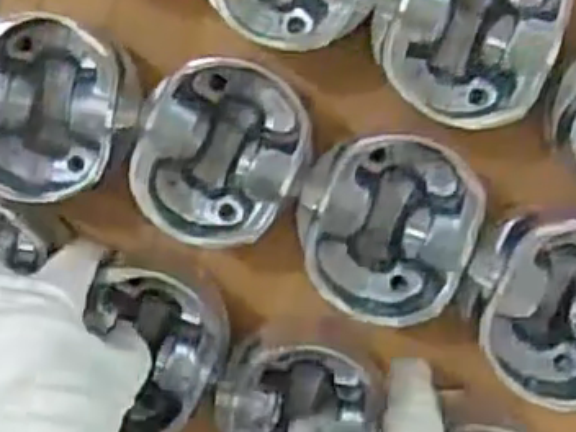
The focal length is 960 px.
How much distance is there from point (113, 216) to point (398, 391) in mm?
166

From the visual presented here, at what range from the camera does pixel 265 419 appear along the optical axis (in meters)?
0.45

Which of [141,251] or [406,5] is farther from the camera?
[141,251]

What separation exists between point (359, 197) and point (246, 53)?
0.293 ft

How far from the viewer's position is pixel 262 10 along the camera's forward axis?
0.45 meters

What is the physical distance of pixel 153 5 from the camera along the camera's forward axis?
462 mm

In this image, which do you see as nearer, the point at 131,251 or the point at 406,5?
the point at 406,5

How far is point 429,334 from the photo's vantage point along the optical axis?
1.681 ft

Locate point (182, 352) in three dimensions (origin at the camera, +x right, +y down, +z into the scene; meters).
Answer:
(-0.049, 0.063, 0.447)

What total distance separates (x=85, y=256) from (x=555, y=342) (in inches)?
9.00

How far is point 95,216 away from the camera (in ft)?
1.59

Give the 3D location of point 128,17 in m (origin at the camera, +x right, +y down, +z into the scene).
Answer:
(-0.078, -0.098, 0.465)

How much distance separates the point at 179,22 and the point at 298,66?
2.45 inches

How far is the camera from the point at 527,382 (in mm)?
473

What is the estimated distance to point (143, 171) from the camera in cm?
42.8

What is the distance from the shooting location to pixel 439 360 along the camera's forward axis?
514 mm

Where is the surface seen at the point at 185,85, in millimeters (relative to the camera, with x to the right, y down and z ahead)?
(-47, -60, 439)

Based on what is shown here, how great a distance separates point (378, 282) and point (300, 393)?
69mm

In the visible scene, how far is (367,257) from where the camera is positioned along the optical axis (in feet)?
1.55

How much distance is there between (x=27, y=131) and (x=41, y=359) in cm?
12.1
